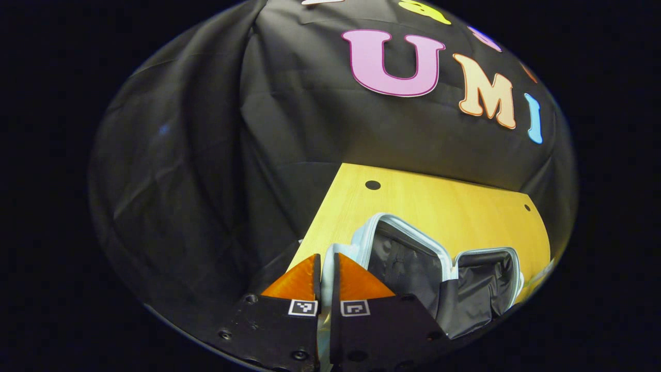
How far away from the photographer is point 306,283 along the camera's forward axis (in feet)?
0.303

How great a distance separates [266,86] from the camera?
0.467 m

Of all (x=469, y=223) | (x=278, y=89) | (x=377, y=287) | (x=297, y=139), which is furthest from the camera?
(x=297, y=139)

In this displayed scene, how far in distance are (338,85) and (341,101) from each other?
0.212ft

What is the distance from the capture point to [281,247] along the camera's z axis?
32.86 inches

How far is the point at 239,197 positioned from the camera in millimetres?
554

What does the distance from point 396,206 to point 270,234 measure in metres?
0.610

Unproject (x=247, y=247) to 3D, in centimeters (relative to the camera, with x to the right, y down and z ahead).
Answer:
(-35.6, 28.5, 60.7)

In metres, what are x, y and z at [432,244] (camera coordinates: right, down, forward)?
(0.195, 0.119, 0.257)

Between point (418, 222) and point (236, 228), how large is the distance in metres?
0.620

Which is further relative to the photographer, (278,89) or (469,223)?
(278,89)

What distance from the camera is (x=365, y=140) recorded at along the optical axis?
568 mm

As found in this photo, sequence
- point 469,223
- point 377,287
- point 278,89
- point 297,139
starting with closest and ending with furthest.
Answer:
point 377,287, point 469,223, point 278,89, point 297,139

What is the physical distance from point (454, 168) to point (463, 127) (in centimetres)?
19.5

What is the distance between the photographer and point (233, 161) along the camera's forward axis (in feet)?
1.633

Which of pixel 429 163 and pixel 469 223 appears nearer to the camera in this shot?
pixel 469 223

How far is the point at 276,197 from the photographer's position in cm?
75.0

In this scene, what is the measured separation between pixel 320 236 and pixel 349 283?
0.303 metres

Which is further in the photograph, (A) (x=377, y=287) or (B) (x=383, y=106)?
(B) (x=383, y=106)

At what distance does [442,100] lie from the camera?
375 millimetres

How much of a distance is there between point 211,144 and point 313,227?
411mm

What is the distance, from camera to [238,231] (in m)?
0.554

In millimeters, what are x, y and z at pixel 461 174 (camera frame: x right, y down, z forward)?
(544, -71, 527)
